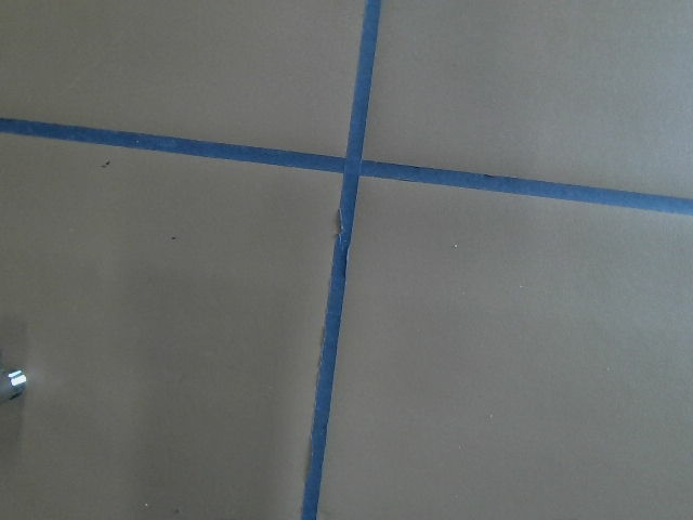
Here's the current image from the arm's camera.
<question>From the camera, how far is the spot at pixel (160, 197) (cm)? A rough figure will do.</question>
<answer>Somewhere near 33 centimetres.</answer>
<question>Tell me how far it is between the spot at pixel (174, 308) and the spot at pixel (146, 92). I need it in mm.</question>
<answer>Around 143 millimetres.</answer>
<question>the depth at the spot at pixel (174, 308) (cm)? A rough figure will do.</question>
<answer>The camera is 33 centimetres from the spot at pixel (174, 308).</answer>
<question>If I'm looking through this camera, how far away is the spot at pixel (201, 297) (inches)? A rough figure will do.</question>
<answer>13 inches from the camera.</answer>
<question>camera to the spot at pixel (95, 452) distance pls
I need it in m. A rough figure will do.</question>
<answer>About 0.33 metres.</answer>
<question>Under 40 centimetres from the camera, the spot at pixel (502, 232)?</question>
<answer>Yes</answer>
